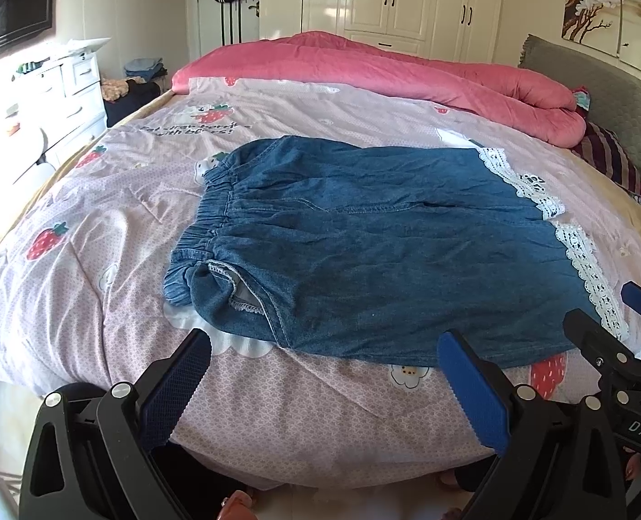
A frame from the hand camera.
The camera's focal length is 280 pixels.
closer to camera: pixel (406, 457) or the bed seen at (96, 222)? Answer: Pixel (406, 457)
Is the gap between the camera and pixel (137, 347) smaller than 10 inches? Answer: Yes
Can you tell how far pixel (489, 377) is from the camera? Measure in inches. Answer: 2.8 inches
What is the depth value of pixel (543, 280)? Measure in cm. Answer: 23.9 centimetres
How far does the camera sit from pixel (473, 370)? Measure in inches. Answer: 3.0 inches
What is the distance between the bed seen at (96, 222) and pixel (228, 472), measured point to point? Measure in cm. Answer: 31.9 centimetres
